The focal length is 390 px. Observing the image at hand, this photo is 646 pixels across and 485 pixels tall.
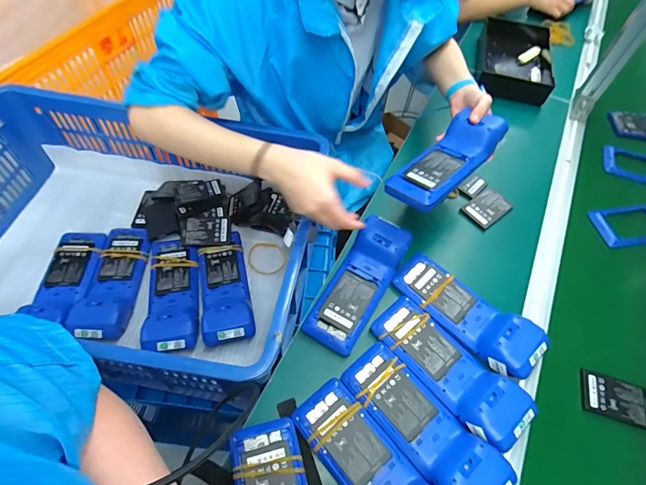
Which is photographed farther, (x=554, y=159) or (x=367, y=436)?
(x=554, y=159)

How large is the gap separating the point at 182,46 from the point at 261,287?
391mm

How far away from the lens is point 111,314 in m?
0.59

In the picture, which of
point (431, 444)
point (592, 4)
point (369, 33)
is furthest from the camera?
point (592, 4)

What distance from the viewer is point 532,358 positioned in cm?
51.6

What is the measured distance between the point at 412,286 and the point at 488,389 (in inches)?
7.00

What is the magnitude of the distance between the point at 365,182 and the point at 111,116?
48.5cm

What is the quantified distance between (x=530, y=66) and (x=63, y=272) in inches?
43.08

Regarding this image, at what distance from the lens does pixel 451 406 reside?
0.50 meters

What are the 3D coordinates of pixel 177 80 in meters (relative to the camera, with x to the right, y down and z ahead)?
(-0.190, -0.211, 0.503)

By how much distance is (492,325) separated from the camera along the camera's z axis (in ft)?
1.82

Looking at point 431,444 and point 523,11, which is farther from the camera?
point 523,11

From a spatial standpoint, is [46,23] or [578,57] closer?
[578,57]

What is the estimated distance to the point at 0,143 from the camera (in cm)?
66.6

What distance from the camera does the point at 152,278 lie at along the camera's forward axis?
0.67m

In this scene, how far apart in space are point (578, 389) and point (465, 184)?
37.8cm

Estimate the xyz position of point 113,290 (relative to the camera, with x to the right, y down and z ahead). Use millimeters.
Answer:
(-346, 80, 638)

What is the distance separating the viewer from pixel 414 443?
0.48 meters

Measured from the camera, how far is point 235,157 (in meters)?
0.50

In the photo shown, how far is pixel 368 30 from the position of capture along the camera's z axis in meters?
0.63

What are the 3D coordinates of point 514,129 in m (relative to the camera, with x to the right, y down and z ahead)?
(0.413, -0.245, 0.836)

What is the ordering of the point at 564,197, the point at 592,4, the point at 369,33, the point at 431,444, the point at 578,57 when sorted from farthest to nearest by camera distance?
the point at 592,4
the point at 578,57
the point at 564,197
the point at 369,33
the point at 431,444

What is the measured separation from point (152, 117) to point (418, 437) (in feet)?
1.75
